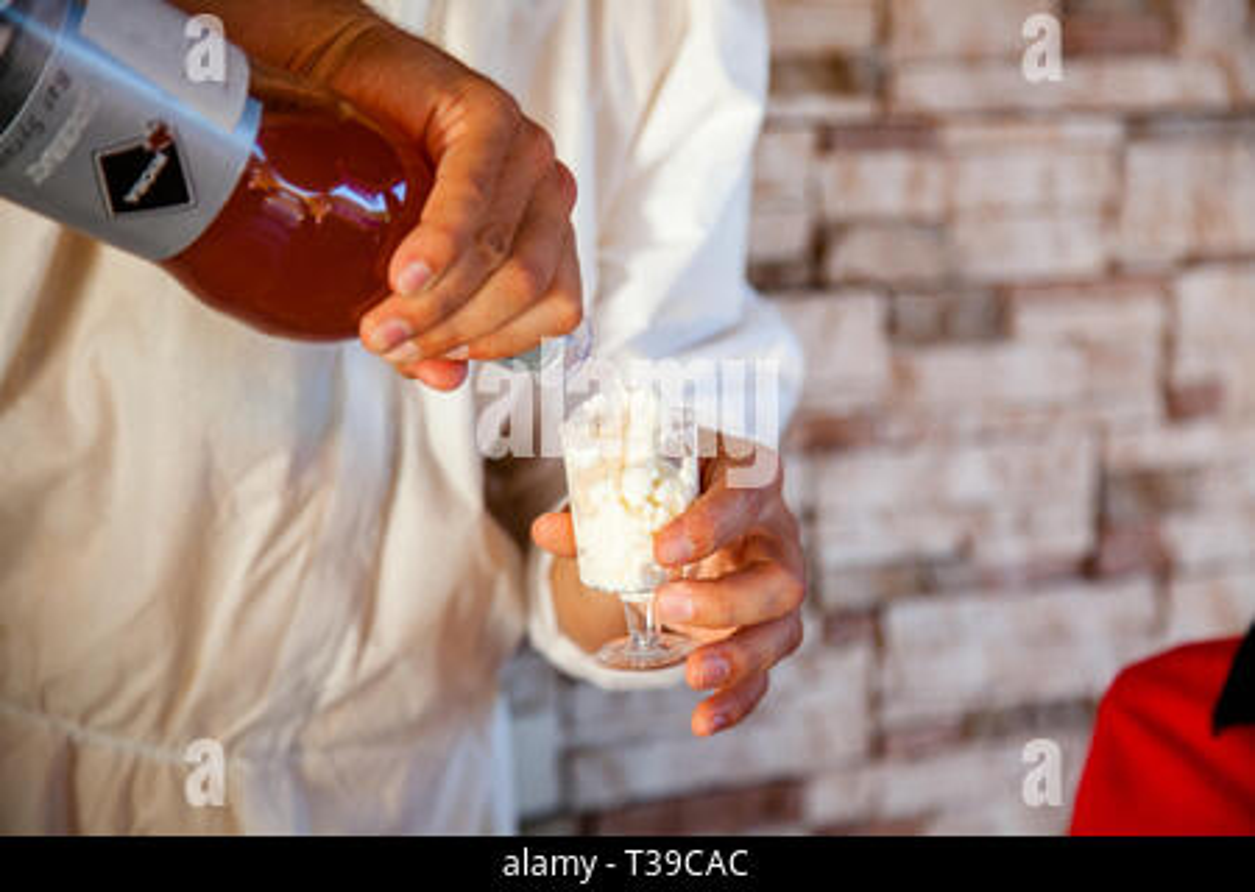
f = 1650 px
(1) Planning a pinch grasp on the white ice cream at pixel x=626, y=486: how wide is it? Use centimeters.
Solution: Around 4.2 centimeters.
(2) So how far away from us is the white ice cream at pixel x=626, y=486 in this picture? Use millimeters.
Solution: Around 538 millimeters.
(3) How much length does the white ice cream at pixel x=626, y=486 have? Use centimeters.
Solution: Around 6.6 centimeters.
